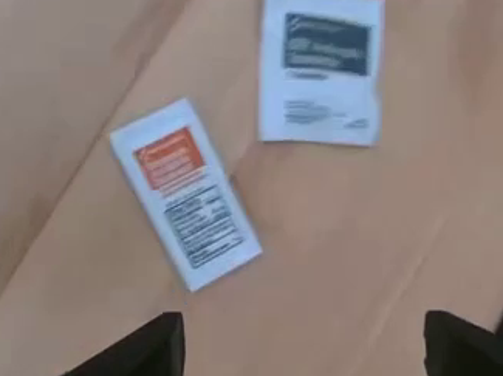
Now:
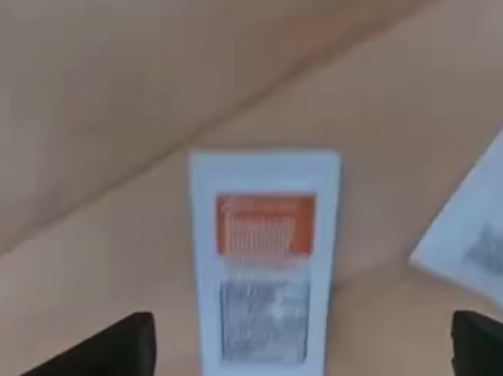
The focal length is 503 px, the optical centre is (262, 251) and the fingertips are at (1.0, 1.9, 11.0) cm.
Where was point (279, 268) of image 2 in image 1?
[193, 181]
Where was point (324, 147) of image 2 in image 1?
[177, 99]
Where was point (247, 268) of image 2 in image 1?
[175, 191]
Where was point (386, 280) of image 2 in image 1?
[257, 158]
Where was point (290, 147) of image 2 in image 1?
[159, 106]
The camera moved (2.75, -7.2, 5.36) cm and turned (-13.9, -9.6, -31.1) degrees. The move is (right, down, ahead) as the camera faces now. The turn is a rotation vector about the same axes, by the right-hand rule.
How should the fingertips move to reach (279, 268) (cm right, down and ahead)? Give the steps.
Match in image 1: (193, 181)
Lens distortion: small
With the camera's turn undone = (193, 181) rotated by (13.9, 9.6, 31.1) degrees = (355, 51)
Parallax in y = 51 - 268 = -217 px
Pixels from centre = 51 - 251 = -200 px
Depth = (focal length * move down - pixels from centre * move ahead) / parallax = (503 * (-7.2) - (-200) * 5.36) / (-217) = (-3621.6 - (-1072)) / (-217) = -2549.6 / (-217) = 11.7 cm
Right of the camera = (x - centre x) * depth / focal length = (279 - 262) * 11.7 / 503 = 0.4 cm
Down from the camera = (y - centre y) * depth / focal length = (268 - 251) * 11.7 / 503 = 0.4 cm
Offset = (right, down, depth) - fingertips = (0.4, 0.4, 11.7) - (1.0, 1.9, 11.0) = (-0.6, -1.5, 0.7) cm
Would the fingertips close on that exact spot? maybe
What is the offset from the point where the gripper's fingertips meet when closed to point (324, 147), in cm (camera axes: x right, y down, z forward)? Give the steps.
Match in image 1: (177, 99)
Lens distortion: small
With the camera's turn undone = (177, 99) rotated by (13.9, 9.6, 31.1) degrees = (390, -44)
Parallax in y = -44 - 147 = -191 px
Pixels from centre = -44 - 251 = -295 px
Depth = (focal length * move down - pixels from centre * move ahead) / parallax = (503 * (-7.2) - (-295) * 5.36) / (-191) = (-3621.6 - (-1581.2)) / (-191) = -2040.4 / (-191) = 10.7 cm
Right of the camera = (x - centre x) * depth / focal length = (324 - 262) * 10.7 / 503 = 1.3 cm
Down from the camera = (y - centre y) * depth / focal length = (147 - 251) * 10.7 / 503 = -2.2 cm
Offset = (right, down, depth) - fingertips = (1.3, -2.2, 10.7) - (1.0, 1.9, 11.0) = (0.3, -4.1, -0.3) cm
Would the fingertips close on that exact spot? no
